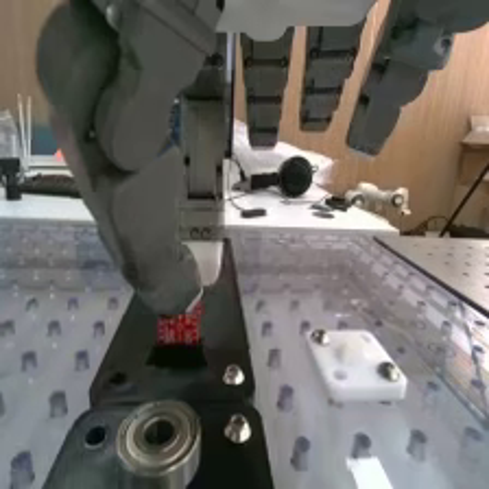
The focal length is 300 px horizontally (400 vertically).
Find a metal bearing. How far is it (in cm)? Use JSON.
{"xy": [158, 439], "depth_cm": 9.1}
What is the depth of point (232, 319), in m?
0.174
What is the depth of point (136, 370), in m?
0.135
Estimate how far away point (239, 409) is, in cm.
11.9
